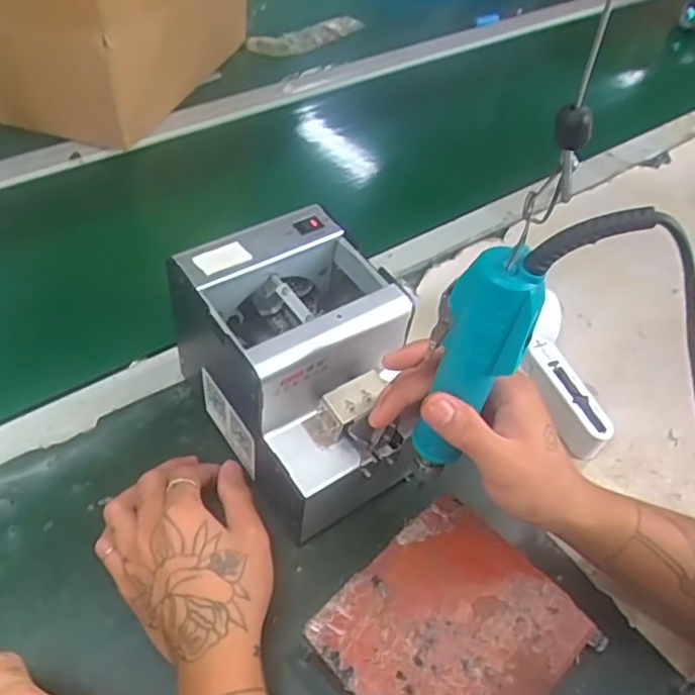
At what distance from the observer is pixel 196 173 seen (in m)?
0.86

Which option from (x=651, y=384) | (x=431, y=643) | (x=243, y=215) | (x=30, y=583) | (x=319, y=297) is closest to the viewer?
(x=431, y=643)

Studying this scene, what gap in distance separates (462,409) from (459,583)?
0.14 metres

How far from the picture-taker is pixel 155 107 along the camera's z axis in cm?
91.6

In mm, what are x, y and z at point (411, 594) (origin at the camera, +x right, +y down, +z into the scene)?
(42, 161, 425)

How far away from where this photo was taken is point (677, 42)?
1127mm

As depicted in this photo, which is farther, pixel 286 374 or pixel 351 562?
pixel 351 562

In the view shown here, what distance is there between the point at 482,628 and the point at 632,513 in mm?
124

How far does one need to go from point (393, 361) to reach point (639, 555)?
0.20m

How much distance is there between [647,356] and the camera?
2.092ft

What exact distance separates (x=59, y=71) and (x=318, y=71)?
39.5 centimetres

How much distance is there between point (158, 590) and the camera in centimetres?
39.9

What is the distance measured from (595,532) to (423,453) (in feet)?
0.39

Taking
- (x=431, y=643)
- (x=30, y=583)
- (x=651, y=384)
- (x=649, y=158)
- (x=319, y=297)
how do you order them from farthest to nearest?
(x=649, y=158) > (x=651, y=384) > (x=319, y=297) > (x=30, y=583) > (x=431, y=643)

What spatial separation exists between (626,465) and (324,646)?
302 mm

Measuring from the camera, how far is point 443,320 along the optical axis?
35.9 cm

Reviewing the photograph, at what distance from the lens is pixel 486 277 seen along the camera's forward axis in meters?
0.33

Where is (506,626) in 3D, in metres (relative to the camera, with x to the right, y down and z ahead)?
(0.102, 0.180, 0.418)

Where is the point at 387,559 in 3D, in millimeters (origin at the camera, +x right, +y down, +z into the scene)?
(27, 143, 438)

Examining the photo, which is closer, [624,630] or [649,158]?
[624,630]

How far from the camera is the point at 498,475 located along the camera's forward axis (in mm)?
381

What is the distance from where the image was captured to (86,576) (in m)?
0.45

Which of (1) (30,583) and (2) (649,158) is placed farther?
(2) (649,158)
